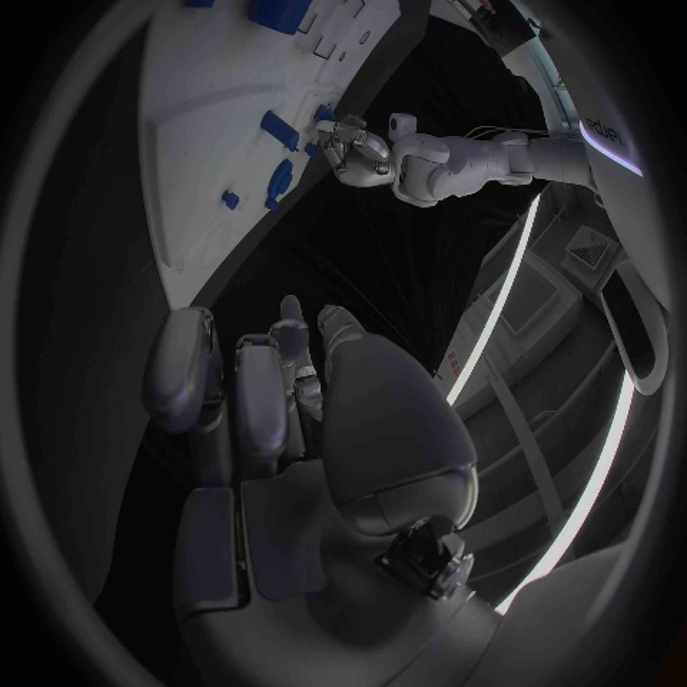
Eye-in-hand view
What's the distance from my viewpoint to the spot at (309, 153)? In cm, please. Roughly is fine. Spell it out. Thirty centimetres
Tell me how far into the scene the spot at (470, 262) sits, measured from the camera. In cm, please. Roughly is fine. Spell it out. Ninety-eight centimetres
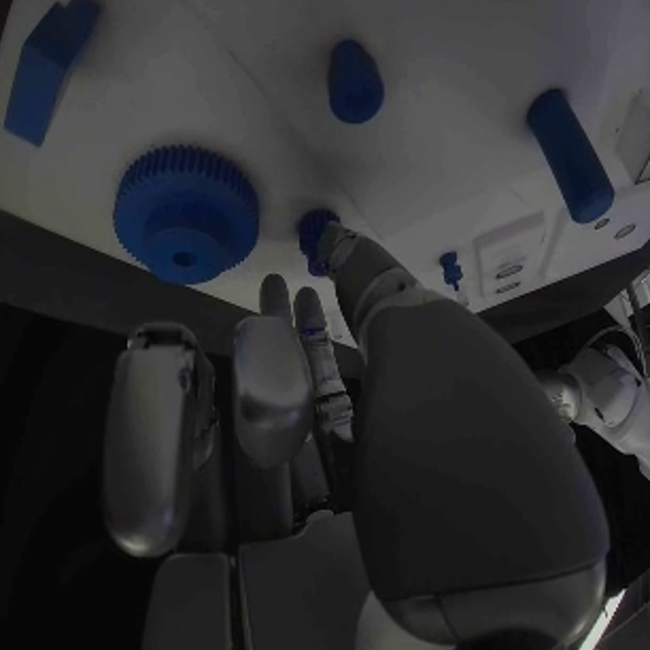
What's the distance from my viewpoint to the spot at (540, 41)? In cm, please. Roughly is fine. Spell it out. Five centimetres
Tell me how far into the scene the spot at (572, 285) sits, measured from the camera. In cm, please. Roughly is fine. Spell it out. Twenty-nine centimetres
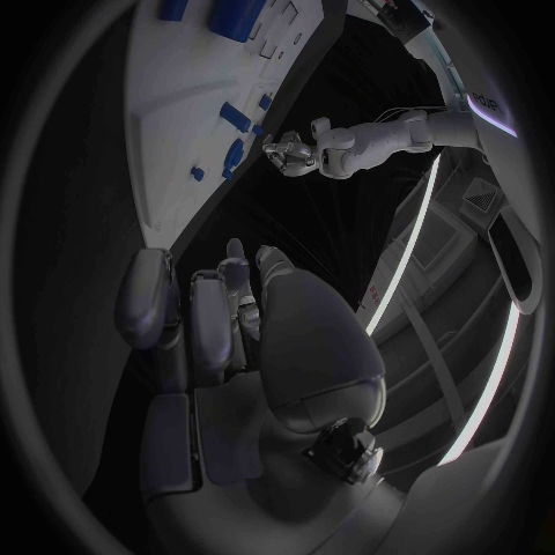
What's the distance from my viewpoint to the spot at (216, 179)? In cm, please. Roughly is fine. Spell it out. Thirty-one centimetres
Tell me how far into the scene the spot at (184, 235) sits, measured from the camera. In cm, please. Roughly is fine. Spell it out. Thirty centimetres
